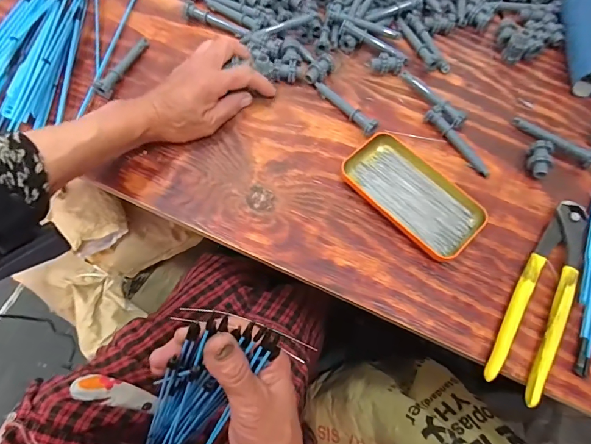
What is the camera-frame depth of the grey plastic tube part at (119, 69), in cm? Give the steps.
Opposite edges: (142, 38), (99, 95)
Physical size parallel to the image plane ≈ 8.3 cm
Apparent size = √((142 - 99)² + (95 - 38)²) = 71 px
Focal length ≈ 380 px
Distance from the camera = focal length × physical size / apparent size = 380 × 8.3 / 71 = 44.4 cm
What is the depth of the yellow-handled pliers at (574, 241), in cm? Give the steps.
Opposite edges: (588, 224), (525, 402)
Physical size parallel to the image plane ≈ 17.8 cm
Apparent size = √((588 - 525)² + (402 - 224)²) = 189 px
Distance from the camera = focal length × physical size / apparent size = 380 × 17.8 / 189 = 35.8 cm
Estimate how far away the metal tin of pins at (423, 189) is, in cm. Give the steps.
Opposite edges: (359, 147), (468, 243)
Physical size parallel to the image plane ≈ 14.9 cm
Apparent size = √((468 - 359)² + (243 - 147)²) = 145 px
Distance from the camera = focal length × physical size / apparent size = 380 × 14.9 / 145 = 39.0 cm
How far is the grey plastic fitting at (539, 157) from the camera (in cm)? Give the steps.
Opposite edges: (539, 139), (539, 179)
Physical size parallel to the image plane ≈ 4.3 cm
Apparent size = 179 - 139 = 40 px
Distance from the camera = focal length × physical size / apparent size = 380 × 4.3 / 40 = 40.9 cm
